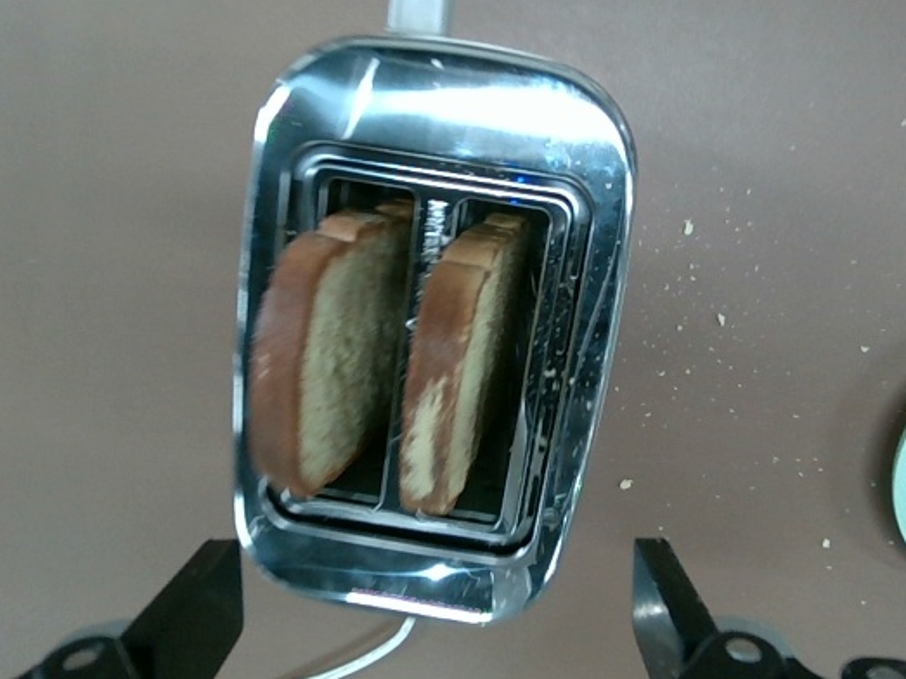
(1) Counting everything to the gripper's left as seen by the camera, is the slices seen at column 338, row 347 one of the things counted?
Solution: yes
(2) Which side of the toaster seen at column 581, row 135, left or right as the camera sees it, would you poke so that it slides closer to the slices seen at column 338, row 347?
Solution: right
(3) Moving your eyes downward from the top of the picture, which do you hit first: the toaster seen at column 581, row 135 or the slices seen at column 338, row 347?
Solution: the toaster
